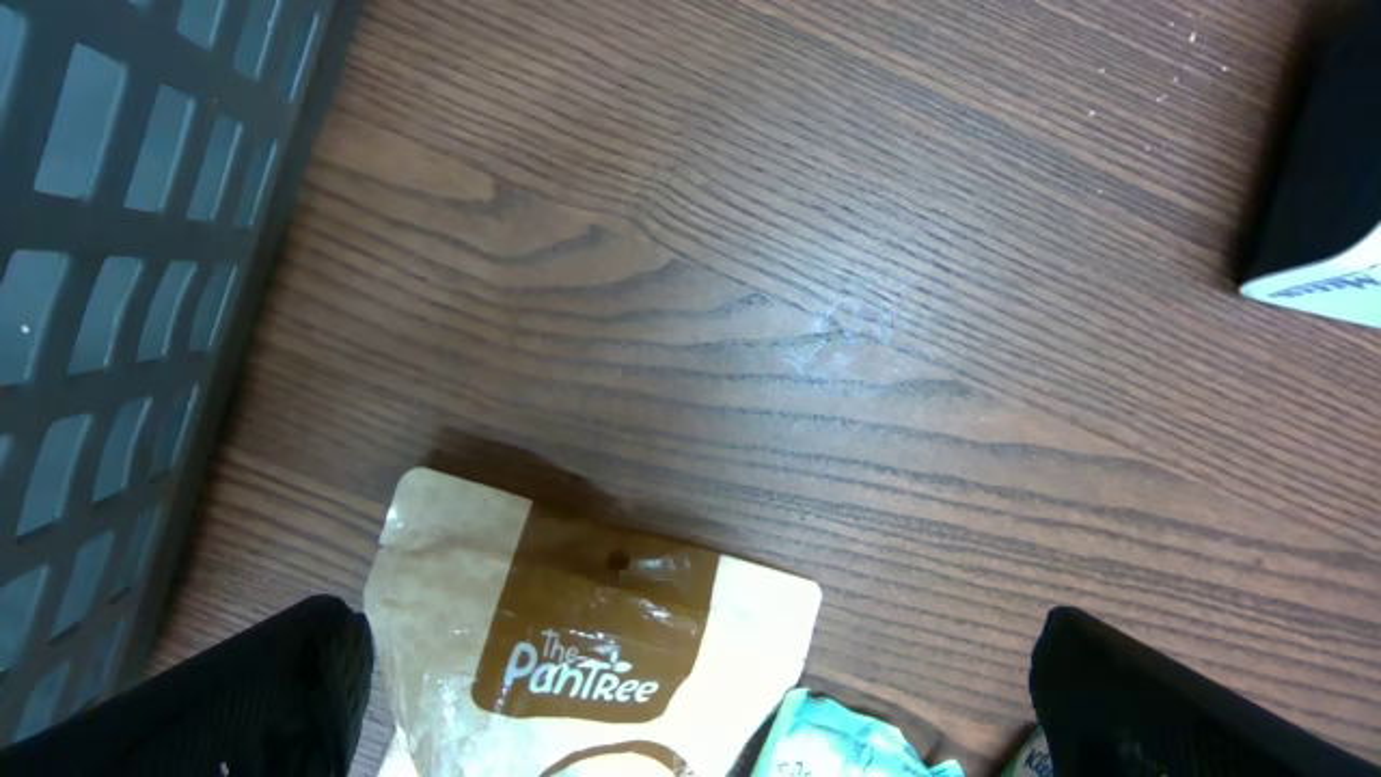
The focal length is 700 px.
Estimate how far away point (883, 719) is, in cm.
27.2
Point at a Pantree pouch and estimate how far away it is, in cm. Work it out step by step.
Location: (592, 646)
Edge pixels: (365, 605), (763, 719)
Apparent size = √((763 − 365)² + (719 − 605)²) = 414 px
Actual size ≈ 14.3 cm
Depth = focal length × actual size ÷ apparent size = 700 × 14.3 ÷ 414 = 24.2 cm
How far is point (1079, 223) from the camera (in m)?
0.257
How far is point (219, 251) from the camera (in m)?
0.183
